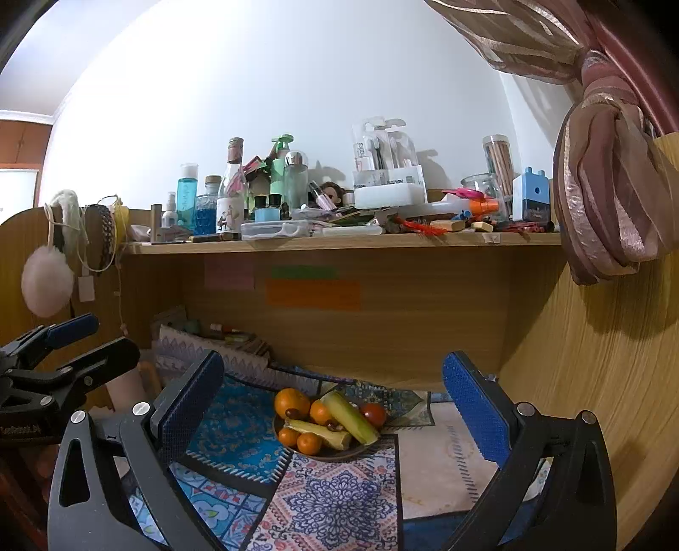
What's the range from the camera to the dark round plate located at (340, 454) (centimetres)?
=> Its depth is about 33.8 centimetres.
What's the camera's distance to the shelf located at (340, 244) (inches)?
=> About 11.5 inches from the camera.
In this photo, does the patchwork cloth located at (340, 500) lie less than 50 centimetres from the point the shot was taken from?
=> Yes.
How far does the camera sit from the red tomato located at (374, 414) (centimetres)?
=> I'd say 39.4 centimetres.
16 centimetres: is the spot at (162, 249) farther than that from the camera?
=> Yes.
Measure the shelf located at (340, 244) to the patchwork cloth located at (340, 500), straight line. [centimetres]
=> That's roughly 33.0 centimetres.
